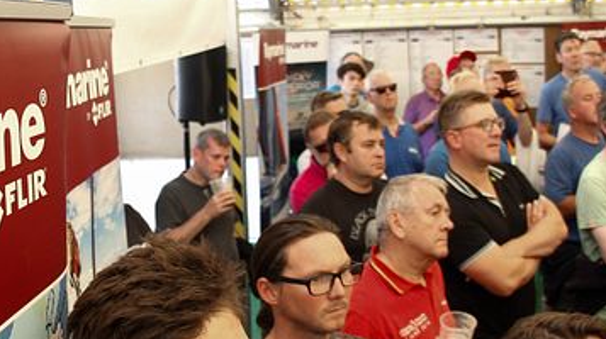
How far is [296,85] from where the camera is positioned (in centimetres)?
986

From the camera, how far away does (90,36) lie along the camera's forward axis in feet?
6.34

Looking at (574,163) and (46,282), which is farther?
(574,163)

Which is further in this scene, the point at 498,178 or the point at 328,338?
the point at 498,178

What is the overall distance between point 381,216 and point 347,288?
800 millimetres

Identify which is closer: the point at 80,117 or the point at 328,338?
the point at 80,117

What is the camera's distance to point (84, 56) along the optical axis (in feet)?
6.17

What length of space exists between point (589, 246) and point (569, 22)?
9556 millimetres

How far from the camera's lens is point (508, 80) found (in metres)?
7.73

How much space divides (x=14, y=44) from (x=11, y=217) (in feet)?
0.75

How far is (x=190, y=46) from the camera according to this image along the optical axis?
3399 mm

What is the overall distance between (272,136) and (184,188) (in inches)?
84.5

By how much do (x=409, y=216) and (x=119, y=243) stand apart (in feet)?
3.66

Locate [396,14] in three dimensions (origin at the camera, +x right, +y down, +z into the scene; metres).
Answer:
(1.27, -2.13, 13.38)

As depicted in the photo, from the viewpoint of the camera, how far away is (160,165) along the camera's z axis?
12.1m

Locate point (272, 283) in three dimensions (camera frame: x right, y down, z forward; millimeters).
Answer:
(-78, 290, 2395)

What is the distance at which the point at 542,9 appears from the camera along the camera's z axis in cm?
1334

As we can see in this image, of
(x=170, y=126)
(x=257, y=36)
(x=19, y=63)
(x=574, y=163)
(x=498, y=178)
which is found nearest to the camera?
(x=19, y=63)

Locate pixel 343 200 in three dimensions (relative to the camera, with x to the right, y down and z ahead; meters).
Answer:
(0.18, 0.14, 4.35)

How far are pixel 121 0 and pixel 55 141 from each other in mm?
1137

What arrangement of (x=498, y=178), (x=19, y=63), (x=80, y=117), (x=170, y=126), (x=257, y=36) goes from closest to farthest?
(x=19, y=63) → (x=80, y=117) → (x=498, y=178) → (x=257, y=36) → (x=170, y=126)

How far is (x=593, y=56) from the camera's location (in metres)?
9.01

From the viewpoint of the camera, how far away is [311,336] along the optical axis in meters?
2.32
